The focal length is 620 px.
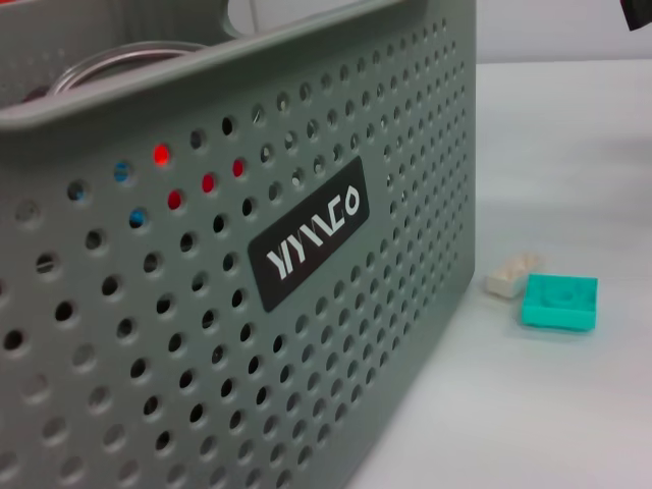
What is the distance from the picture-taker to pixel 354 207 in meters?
0.194

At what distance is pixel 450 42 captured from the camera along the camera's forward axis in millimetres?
250

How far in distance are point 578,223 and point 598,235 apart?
0.020m

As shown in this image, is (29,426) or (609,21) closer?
(29,426)

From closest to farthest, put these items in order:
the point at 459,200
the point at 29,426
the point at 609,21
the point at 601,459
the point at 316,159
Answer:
the point at 29,426, the point at 316,159, the point at 601,459, the point at 459,200, the point at 609,21

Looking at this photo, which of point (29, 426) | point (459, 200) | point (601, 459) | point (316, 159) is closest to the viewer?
point (29, 426)

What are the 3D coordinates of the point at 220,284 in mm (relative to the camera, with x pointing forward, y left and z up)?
(149, 24, -9)

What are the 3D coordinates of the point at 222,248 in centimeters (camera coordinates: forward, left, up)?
(14.8, 2.3, 0.0)

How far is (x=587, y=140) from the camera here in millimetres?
518

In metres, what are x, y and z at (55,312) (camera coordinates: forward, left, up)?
(0.116, 0.049, -0.012)

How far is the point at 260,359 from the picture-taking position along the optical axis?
166 mm

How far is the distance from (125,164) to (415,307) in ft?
0.496

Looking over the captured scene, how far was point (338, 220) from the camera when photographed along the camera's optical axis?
0.615ft

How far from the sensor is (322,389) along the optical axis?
7.58 inches

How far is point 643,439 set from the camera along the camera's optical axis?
22.9cm

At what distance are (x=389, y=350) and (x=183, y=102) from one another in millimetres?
133

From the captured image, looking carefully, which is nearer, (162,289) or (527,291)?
(162,289)

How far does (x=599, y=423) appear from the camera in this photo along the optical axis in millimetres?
240

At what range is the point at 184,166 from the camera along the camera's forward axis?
0.441 feet

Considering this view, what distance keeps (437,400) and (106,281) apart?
0.177 metres

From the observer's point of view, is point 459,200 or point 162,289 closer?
point 162,289

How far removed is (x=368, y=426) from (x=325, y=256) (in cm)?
7.7

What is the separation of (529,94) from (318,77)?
563mm
